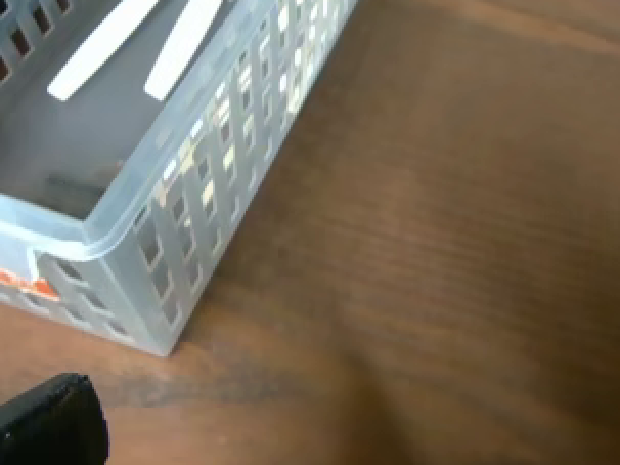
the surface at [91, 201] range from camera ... 245 millimeters
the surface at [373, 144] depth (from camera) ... 255 millimeters
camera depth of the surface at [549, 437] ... 197 millimeters
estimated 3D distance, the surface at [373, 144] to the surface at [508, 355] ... 95 millimeters
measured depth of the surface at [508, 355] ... 210 millimeters
